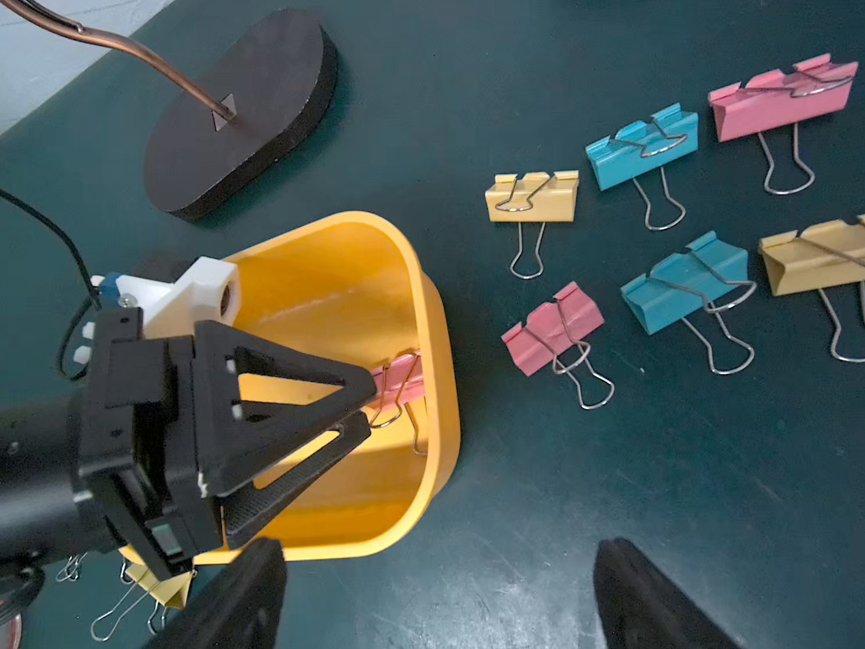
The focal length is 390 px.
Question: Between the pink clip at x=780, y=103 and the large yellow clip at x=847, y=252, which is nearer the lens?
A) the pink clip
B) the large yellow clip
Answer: B)

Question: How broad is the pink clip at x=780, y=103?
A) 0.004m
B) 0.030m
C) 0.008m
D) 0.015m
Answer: B)

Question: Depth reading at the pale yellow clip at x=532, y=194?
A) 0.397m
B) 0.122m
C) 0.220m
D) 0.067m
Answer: C)

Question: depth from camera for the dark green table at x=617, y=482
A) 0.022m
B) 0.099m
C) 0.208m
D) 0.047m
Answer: C)

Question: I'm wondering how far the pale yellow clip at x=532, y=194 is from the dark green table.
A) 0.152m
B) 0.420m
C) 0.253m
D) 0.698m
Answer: A)

